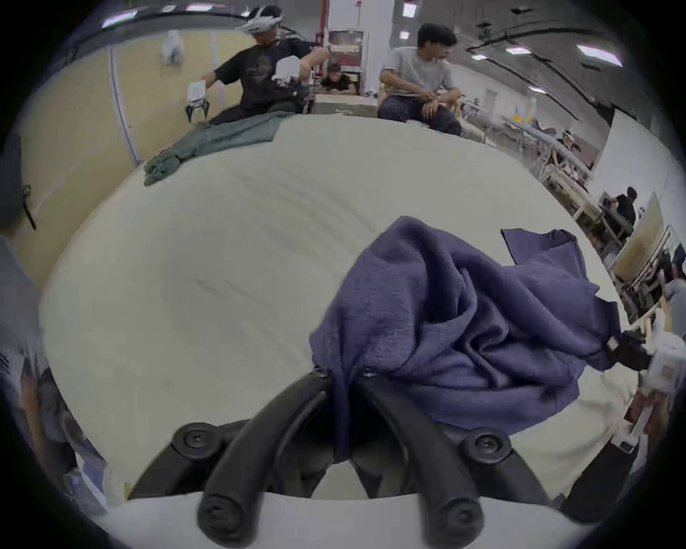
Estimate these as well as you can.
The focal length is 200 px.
(1) For this image, is point column 405, row 139 less than 30 inches away from the camera? Yes or no?
Solution: yes
(2) Say which is more distant from the camera: point column 394, row 198 or point column 456, row 234.
Solution: point column 394, row 198
(3) Would you say point column 314, row 219 is behind point column 511, row 179, depth-wise, from the camera's view? Yes or no?
Solution: no
(4) Which one is more in the foreground, point column 491, row 127 or point column 247, row 215?
Solution: point column 247, row 215
(5) How much is the distance from point column 511, row 179 to point column 314, row 219?
Solution: roughly 26.3 inches
